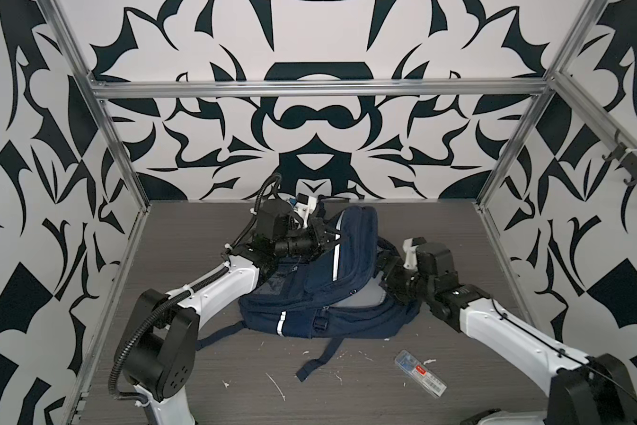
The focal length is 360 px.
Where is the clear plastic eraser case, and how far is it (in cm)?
(404, 359), 87.9 cm
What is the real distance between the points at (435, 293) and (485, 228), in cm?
67.3
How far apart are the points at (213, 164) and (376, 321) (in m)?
0.720
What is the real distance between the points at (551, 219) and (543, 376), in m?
0.641
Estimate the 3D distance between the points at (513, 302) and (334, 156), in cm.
67.8
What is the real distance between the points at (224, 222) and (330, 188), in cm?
62.4
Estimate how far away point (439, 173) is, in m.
1.211
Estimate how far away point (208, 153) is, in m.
1.148
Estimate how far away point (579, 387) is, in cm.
42.7
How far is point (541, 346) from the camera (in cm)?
49.3
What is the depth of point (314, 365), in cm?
87.8
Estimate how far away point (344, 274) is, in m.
0.777
